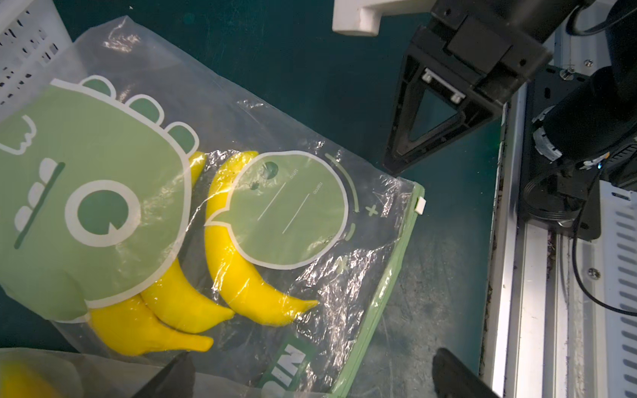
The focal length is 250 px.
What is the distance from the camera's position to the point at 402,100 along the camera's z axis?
7.70 inches

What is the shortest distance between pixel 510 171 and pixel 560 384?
176 mm

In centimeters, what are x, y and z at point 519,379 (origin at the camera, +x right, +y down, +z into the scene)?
(16.1, 13.5, 20.5)

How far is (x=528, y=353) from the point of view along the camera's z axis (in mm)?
212

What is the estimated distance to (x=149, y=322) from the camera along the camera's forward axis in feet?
0.574

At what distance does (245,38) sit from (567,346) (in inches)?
16.89

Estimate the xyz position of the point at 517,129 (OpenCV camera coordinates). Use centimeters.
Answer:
(21.6, -7.0, 28.1)

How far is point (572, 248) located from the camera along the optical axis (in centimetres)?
24.1

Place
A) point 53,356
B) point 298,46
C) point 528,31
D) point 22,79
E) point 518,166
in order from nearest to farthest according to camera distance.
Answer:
point 528,31 < point 53,356 < point 22,79 < point 518,166 < point 298,46

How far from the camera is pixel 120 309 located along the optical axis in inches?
6.60

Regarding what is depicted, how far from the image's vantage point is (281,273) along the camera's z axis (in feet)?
0.709

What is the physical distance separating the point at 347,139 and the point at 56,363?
0.292 m

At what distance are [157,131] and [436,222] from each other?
0.250 m

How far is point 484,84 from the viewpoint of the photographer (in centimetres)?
15.6

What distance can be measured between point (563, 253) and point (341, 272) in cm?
21.1

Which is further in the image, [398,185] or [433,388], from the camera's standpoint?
[398,185]

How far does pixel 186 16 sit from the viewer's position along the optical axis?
31.2 centimetres

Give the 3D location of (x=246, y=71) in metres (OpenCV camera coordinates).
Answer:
(-0.082, -0.136, 0.288)

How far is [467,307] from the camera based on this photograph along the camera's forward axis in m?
0.221

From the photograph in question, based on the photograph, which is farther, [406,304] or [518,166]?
[518,166]

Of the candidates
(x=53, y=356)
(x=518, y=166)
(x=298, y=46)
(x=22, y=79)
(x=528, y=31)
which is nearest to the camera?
(x=528, y=31)

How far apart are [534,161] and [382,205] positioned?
0.547ft
